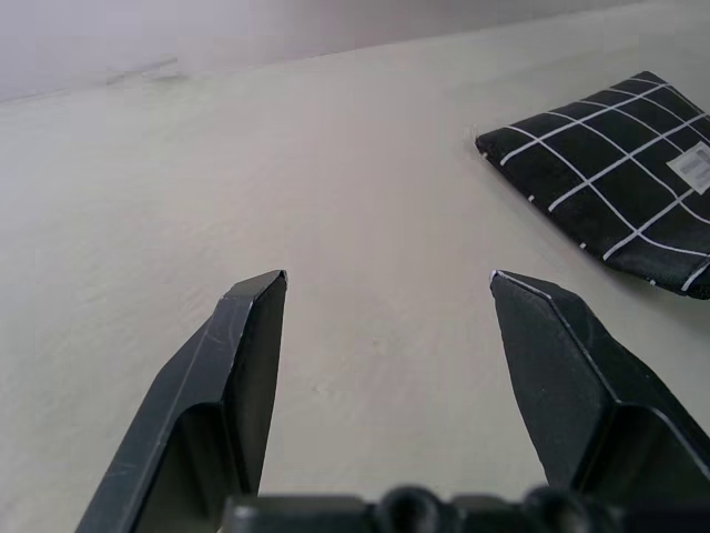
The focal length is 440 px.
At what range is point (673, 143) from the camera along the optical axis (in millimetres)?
272

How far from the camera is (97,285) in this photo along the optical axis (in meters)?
0.153

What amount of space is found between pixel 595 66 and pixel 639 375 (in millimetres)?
379

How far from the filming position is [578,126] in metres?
0.257

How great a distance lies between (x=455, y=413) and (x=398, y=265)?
0.065 metres

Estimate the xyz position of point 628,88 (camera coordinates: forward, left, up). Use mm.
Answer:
(305, -194, 127)

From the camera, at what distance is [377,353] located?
0.164m

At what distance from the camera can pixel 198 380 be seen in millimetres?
63

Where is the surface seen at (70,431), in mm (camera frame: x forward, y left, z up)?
(127, 83, -48)

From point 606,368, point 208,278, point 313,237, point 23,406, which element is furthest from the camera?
point 313,237

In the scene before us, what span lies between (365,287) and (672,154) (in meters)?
0.223

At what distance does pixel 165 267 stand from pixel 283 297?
0.070 meters

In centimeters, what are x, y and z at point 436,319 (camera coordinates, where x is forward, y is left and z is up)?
(17.9, -3.4, -2.1)

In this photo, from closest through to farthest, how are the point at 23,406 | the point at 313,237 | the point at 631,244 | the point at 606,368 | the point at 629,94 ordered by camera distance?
the point at 606,368, the point at 23,406, the point at 313,237, the point at 631,244, the point at 629,94

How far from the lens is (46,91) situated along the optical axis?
196 millimetres

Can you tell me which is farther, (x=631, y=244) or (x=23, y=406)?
(x=631, y=244)

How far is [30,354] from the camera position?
0.446 feet

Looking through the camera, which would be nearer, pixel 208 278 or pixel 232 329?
pixel 232 329

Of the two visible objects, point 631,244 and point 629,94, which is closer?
point 631,244

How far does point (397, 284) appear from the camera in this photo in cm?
18.4

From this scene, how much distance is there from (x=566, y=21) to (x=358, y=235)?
0.353 meters

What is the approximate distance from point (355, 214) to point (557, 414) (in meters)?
0.141

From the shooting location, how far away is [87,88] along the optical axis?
0.666ft
